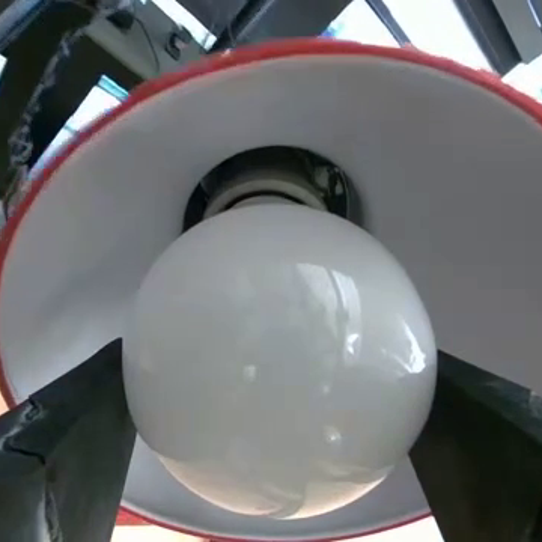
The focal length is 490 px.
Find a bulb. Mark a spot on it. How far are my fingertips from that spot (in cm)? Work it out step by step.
Where the fingertips would meet: pixel (268, 356), depth ~ 10.9 cm
Bulb: pixel (280, 366), depth ~ 7.8 cm
Forward = object depth - fingertip depth = 7.8 - 10.9 = -3.1 cm
Right of the fingertips ~ -0.1 cm
Down from the fingertips ~ -0.4 cm
Total distance = sqrt(forward**2 + right**2 + down**2) = sqrt((-3.1)**2 + (-0.1)**2 + (-0.4)**2) = 3.1 cm
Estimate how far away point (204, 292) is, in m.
0.081
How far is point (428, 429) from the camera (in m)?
0.085
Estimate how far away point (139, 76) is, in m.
0.879
